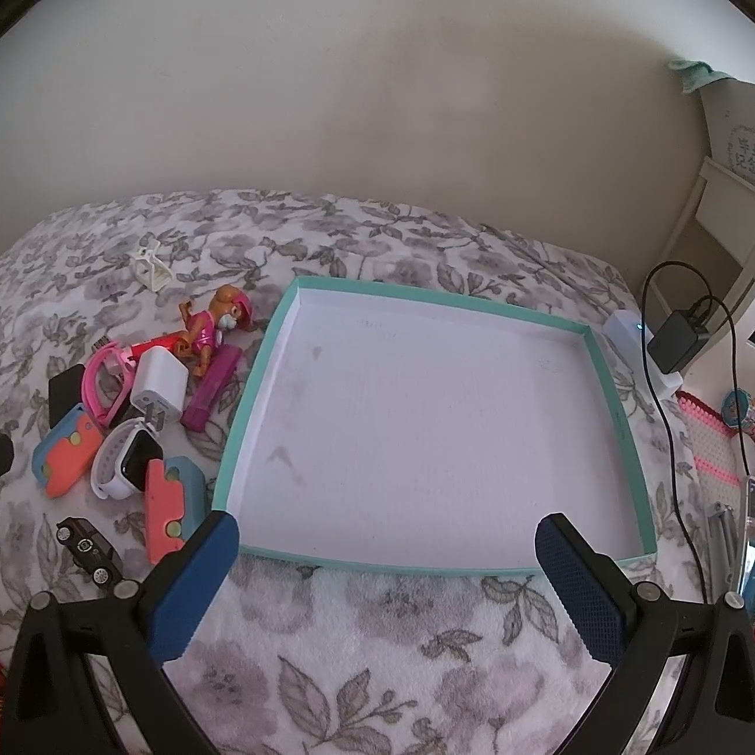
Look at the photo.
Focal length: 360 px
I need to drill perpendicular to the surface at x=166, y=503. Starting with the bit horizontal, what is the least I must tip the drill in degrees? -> 88
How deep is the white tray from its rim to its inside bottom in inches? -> 0.8
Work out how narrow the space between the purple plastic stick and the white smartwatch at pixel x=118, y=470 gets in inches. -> 0.9
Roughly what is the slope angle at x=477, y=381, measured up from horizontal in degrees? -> 1
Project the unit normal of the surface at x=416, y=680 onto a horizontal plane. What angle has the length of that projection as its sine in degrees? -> 0
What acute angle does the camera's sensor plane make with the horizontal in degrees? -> 40
